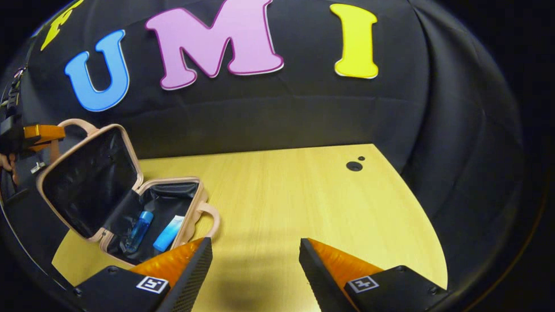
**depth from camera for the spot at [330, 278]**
About 3 in.

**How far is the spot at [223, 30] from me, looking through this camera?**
About 14 in.

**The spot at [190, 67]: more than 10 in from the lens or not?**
Yes.

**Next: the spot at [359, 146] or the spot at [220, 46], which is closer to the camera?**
The spot at [220, 46].

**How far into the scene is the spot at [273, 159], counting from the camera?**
About 26 in.

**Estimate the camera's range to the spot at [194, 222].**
About 15 in.

